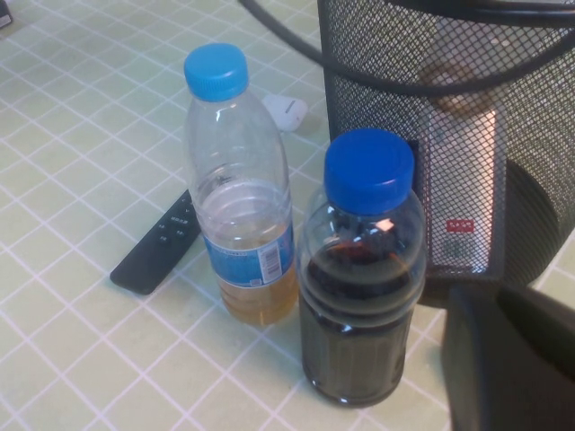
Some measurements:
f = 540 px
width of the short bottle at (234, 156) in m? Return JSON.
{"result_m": 0.060}

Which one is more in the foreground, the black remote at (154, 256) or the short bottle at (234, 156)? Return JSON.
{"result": "short bottle"}

